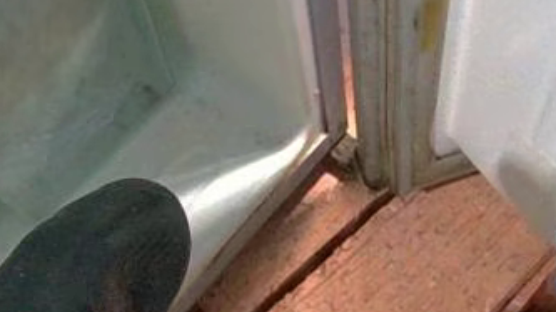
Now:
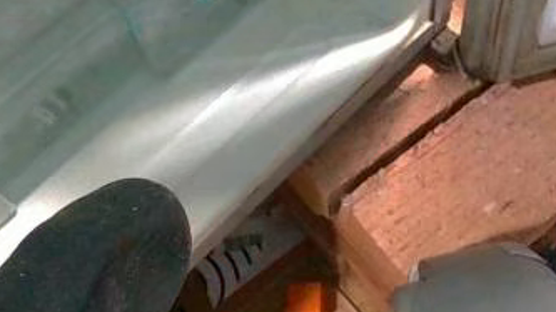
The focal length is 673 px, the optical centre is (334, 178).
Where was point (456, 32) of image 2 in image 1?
[355, 140]
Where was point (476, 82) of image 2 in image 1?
[381, 192]
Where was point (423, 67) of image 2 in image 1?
[326, 176]
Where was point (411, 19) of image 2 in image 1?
[302, 135]
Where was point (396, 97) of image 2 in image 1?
[299, 212]
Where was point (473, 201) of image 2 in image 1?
out of view
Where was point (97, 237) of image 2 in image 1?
on the gripper
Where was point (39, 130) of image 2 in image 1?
out of view
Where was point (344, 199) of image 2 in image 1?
out of view
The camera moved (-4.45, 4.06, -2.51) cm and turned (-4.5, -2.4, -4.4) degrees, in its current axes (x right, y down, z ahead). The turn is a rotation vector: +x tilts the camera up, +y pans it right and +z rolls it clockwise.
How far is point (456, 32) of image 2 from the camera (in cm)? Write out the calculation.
In image 1: (355, 140)
Lens distortion: small
With the camera's turn undone = (355, 140) rotated by (4.5, 2.4, 4.4) degrees = (388, 89)
Disparity in x = 388 − 456 = -68 px
Pixels from centre = 388 − 334 = 54 px
Depth = (focal length × move right − pixels from centre × move ahead) ÷ disparity = (673 × (-4.45) − 54 × (-2.51)) ÷ (-68) = (-2994.85 − (-135.54)) ÷ (-68) = -2859.31 ÷ (-68) = 42.0 cm
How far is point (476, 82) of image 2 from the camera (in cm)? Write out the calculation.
In image 1: (381, 192)
Lens distortion: small
With the camera's turn undone = (381, 192) rotated by (4.5, 2.4, 4.4) degrees = (410, 144)
Disparity in x = 410 − 476 = -66 px
Pixels from centre = 410 − 334 = 76 px
Depth = (focal length × move right − pixels from centre × move ahead) ÷ disparity = (673 × (-4.45) − 76 × (-2.51)) ÷ (-66) = (-2994.85 − (-190.76)) ÷ (-66) = -2804.09 ÷ (-66) = 42.5 cm
